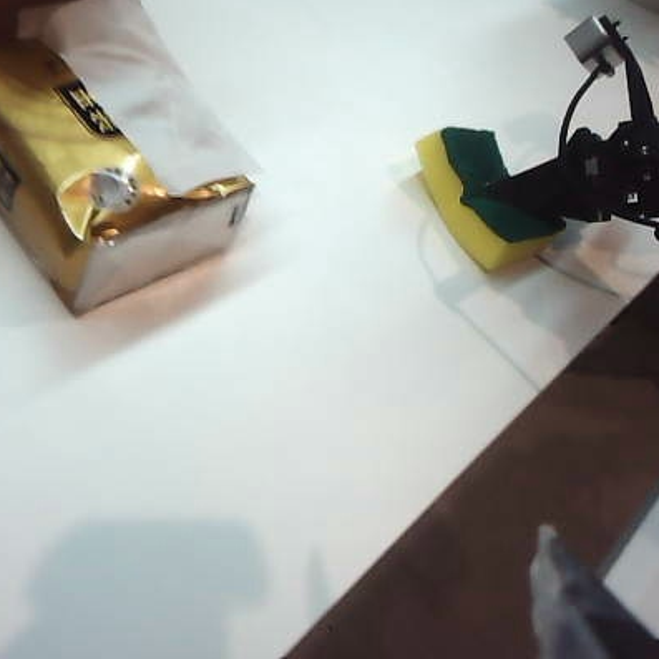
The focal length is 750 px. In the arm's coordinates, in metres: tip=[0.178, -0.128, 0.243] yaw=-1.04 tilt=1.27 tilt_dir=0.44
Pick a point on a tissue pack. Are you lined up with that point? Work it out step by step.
Tissue pack: at (77, 193)
Where the gripper would land, going straight down: below the picture
Gap right in the picture ~ -0.060 m
Gap up in the picture ~ 0.218 m
Picture right, in the arm's axes = (cos(yaw), sin(yaw)) = (cos(-1.04), sin(-1.04)) = (0.506, -0.862)
Picture up, in the arm's axes = (-sin(yaw), cos(yaw)) = (0.862, 0.506)
Move = gap right * picture right + gap up * picture up = -0.060 * (0.506, -0.862) + 0.218 * (0.862, 0.506) = (0.158, 0.162) m
Goal = tip + move = (0.178, -0.128) + (0.158, 0.162) = (0.336, 0.034) m
Length of the move = sqrt(0.158**2 + 0.162**2) = 0.226 m
Lined up (within 0.02 m)? 0.226 >= 0.02, so no
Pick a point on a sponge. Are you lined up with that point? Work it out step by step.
Sponge: at (497, 234)
Where the gripper would land, going straight down: below the picture
Gap right in the picture ~ 0.188 m
Gap up in the picture ~ 0.311 m
Picture right, in the arm's axes = (cos(yaw), sin(yaw)) = (cos(-1.04), sin(-1.04)) = (0.506, -0.862)
Picture up, in the arm's axes = (-sin(yaw), cos(yaw)) = (0.862, 0.506)
Move = gap right * picture right + gap up * picture up = 0.188 * (0.506, -0.862) + 0.311 * (0.862, 0.506) = (0.363, -0.005) m
Goal = tip + move = (0.178, -0.128) + (0.363, -0.005) = (0.541, -0.133) m
Length of the move = sqrt(0.363**2 + (-0.005)**2) = 0.363 m
Lined up (within 0.02 m)? 0.363 >= 0.02, so no
